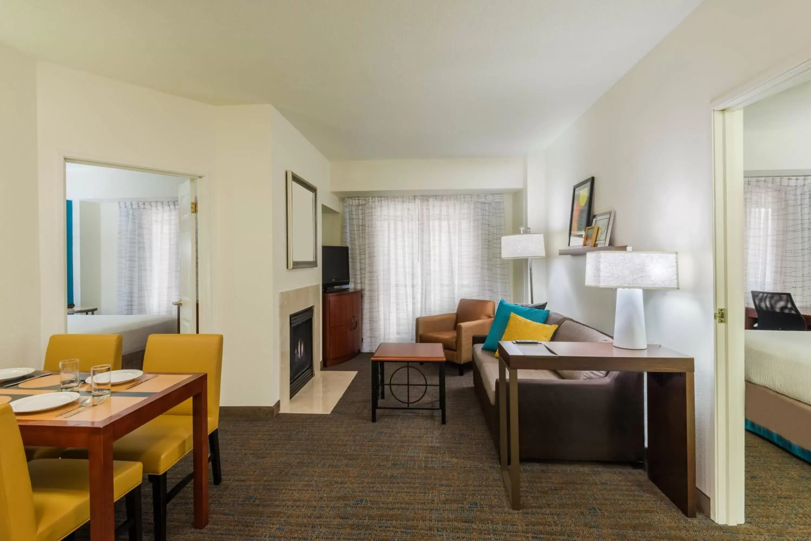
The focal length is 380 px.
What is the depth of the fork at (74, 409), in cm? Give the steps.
Edge pixels: (56, 417), (90, 396)
Physical size: about 15.8 cm
Apparent size = sqrt((90 - 56)^2 + (417 - 396)^2) = 40 px
Depth = focal length * physical size / apparent size = 380 * 15.8 / 40 = 150.1 cm
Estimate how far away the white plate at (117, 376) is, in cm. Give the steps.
Edge pixels: (85, 379), (141, 375)
Physical size: about 27.4 cm
Apparent size = sqrt((141 - 85)^2 + (379 - 375)^2) = 56 px
Depth = focal length * physical size / apparent size = 380 * 27.4 / 56 = 185.9 cm
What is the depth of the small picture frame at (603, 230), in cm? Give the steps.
Edge pixels: (605, 211), (598, 246)
Physical size: about 27.6 cm
Apparent size = sqrt((605 - 598)^2 + (246 - 211)^2) = 36 px
Depth = focal length * physical size / apparent size = 380 * 27.6 / 36 = 291.3 cm
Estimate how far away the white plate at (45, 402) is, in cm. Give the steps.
Edge pixels: (12, 408), (80, 396)
Physical size: about 26.5 cm
Apparent size = sqrt((80 - 12)^2 + (408 - 396)^2) = 69 px
Depth = focal length * physical size / apparent size = 380 * 26.5 / 69 = 145.9 cm
